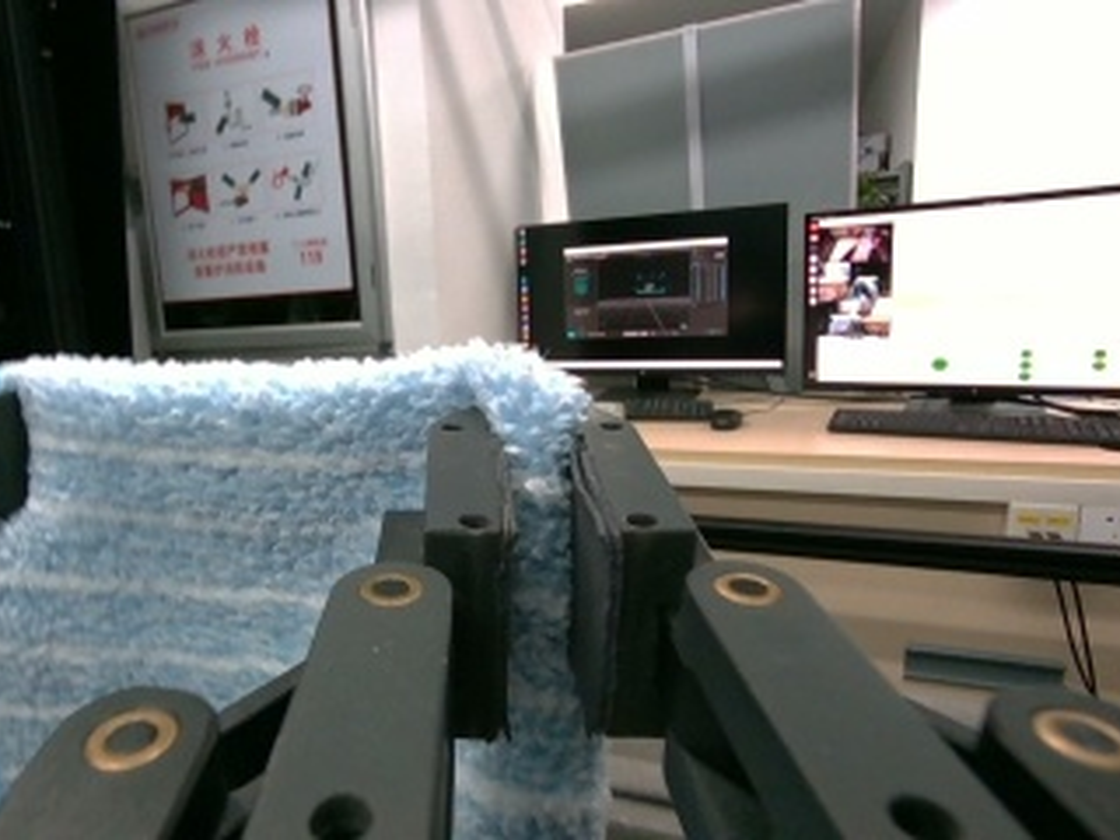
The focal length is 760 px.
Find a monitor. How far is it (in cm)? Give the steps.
Location: (995, 299)
Edges: (1001, 197), (1005, 397)
Span in pixels = sqrt((1005 - 1001)^2 + (397 - 197)^2) = 200 px
True span: about 35.8 cm
Depth = focal length * true span / span in pixels = 760 * 35.8 / 200 = 136.0 cm
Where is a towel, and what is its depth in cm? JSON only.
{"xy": [222, 470], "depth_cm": 13.4}
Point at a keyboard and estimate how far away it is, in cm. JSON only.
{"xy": [855, 421], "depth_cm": 139.0}
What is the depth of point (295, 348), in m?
1.610
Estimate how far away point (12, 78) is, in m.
1.381
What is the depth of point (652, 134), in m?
1.859
